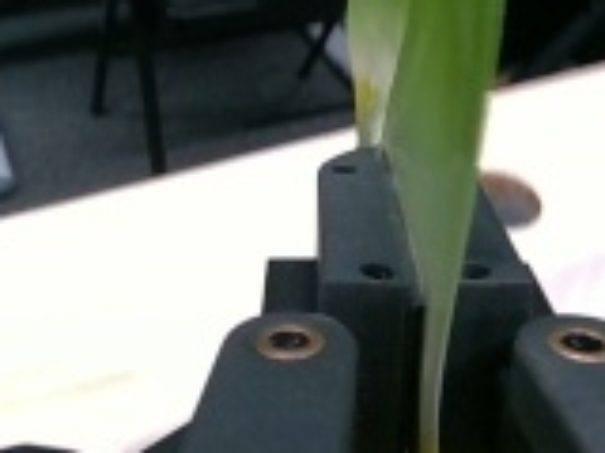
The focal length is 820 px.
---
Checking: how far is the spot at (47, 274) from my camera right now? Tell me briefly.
Roughly 37.1 cm from the viewpoint.
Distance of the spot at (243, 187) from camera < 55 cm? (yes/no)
Yes
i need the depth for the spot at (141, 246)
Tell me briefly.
38.7 cm from the camera.
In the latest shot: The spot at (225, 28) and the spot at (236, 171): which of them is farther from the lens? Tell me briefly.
The spot at (225, 28) is further away.
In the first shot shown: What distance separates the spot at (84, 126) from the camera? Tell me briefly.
It's 154.1 cm away.
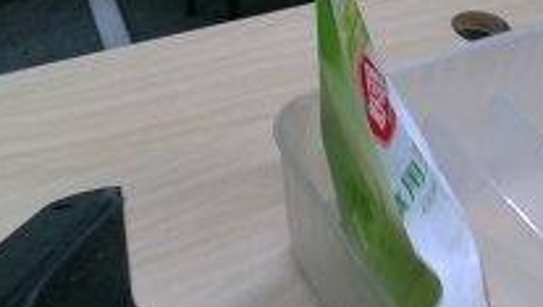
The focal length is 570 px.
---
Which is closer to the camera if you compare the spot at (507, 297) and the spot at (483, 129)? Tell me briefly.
Closer: the spot at (507, 297)
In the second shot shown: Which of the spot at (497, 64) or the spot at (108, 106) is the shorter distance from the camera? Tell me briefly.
The closer one is the spot at (497, 64).
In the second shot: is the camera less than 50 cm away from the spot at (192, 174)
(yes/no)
Yes
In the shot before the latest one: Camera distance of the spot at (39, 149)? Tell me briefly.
148.3 cm, roughly.
